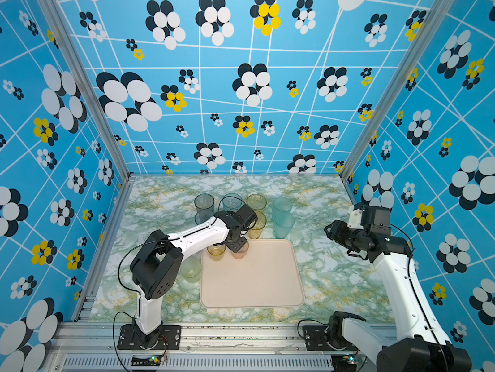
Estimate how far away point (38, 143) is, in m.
0.68
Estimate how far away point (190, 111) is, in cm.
99.4
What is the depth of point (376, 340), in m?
0.51
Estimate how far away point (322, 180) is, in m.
1.21
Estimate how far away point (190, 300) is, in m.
0.83
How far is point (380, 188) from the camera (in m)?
0.99
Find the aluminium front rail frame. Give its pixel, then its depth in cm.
(204, 347), 73.9 cm
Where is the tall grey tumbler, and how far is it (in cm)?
(208, 201), 96.5 cm
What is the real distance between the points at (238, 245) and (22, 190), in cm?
66.2
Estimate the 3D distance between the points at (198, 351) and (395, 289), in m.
0.60
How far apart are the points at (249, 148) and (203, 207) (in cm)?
42.4
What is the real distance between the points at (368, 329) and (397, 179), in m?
0.62
